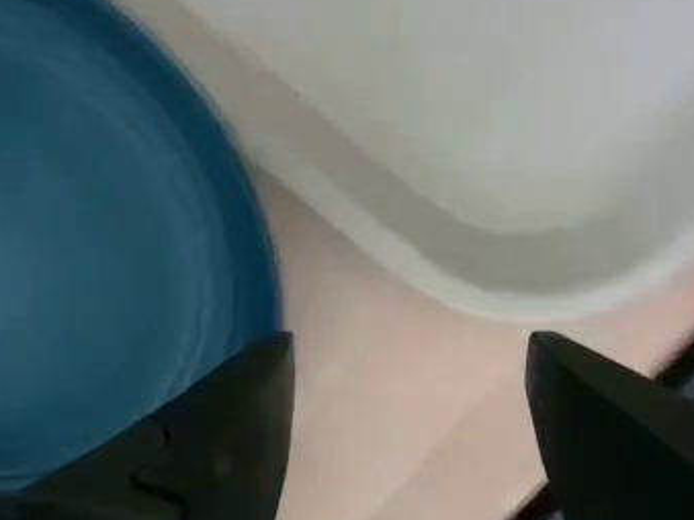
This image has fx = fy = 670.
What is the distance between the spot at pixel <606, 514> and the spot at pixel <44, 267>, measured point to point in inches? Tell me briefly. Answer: About 6.3 inches.
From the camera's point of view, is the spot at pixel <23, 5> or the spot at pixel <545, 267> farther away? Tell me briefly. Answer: The spot at pixel <545, 267> is the farther one.
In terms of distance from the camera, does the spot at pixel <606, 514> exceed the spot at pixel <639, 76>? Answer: No
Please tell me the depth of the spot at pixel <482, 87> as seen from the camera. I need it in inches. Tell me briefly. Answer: About 7.2 inches from the camera.
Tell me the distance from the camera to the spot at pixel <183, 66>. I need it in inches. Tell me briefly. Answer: About 6.7 inches from the camera.
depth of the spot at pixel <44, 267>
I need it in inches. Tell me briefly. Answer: I'd estimate 7.2 inches.
